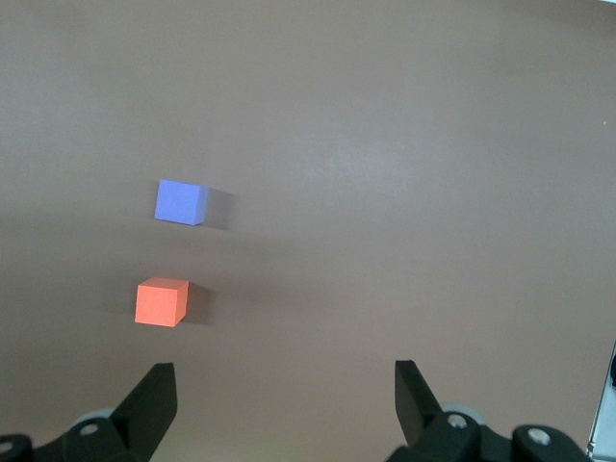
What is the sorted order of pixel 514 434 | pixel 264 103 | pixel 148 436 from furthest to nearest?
pixel 264 103, pixel 148 436, pixel 514 434

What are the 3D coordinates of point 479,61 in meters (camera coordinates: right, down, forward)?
(0.277, -0.280, 0.604)

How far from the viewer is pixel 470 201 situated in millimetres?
628

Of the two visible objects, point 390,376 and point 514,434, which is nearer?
point 514,434

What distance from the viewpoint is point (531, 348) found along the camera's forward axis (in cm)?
65.9

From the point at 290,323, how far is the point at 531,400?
462 mm

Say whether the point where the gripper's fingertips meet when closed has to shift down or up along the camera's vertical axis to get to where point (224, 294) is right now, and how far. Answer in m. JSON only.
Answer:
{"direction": "down", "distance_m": 0.045}

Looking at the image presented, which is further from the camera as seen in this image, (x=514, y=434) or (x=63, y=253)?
(x=63, y=253)

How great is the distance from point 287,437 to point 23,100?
28.44 inches

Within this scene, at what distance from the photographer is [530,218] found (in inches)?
24.94

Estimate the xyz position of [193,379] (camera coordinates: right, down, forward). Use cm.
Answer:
(-20.5, 26.0, 65.3)

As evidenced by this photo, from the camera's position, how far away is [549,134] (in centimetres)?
61.9

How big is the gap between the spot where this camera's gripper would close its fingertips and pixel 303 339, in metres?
0.501

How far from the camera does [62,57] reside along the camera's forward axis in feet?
1.930

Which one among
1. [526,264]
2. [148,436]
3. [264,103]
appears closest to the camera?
[148,436]

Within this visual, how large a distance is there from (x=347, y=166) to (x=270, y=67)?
0.658 ft

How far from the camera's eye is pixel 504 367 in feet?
2.172

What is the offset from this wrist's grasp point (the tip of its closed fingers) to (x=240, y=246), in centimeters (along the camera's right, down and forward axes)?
(-10.7, -3.6, 46.5)

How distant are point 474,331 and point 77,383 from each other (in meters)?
0.706

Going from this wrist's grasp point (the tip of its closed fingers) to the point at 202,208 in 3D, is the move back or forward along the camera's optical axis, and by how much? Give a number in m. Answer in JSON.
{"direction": "forward", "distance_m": 0.434}

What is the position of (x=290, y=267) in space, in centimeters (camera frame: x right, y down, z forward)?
(-3.4, 5.9, 63.4)

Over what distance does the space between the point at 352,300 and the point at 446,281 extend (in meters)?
0.165

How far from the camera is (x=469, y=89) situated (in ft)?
1.995

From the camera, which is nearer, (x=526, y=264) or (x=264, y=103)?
(x=264, y=103)

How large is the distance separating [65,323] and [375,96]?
0.651 metres

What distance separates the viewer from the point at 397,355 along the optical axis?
0.656 meters

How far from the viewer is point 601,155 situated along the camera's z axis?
624 millimetres
